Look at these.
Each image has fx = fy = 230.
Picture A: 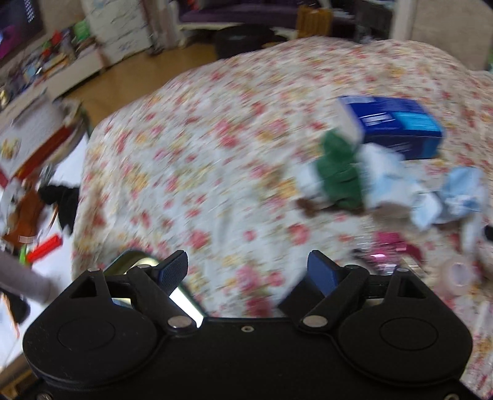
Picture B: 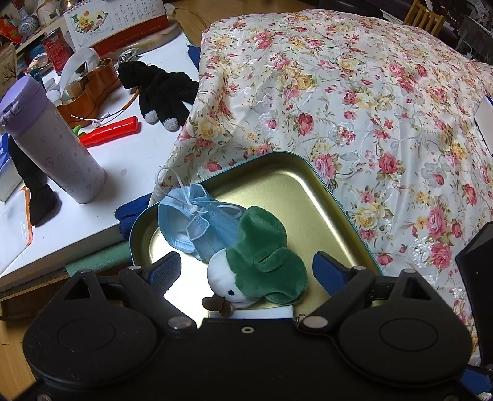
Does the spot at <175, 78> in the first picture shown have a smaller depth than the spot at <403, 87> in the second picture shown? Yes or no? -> No
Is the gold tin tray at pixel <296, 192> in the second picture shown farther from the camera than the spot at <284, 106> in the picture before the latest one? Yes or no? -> No
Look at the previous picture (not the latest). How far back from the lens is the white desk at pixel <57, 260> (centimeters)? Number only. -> 32.1
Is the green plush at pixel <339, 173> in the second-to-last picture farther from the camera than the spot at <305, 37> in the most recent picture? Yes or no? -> No
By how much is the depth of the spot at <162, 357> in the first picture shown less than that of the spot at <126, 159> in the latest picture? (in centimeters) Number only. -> 24.1
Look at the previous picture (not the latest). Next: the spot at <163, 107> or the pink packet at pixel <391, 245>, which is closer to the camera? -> pink packet at pixel <391, 245>
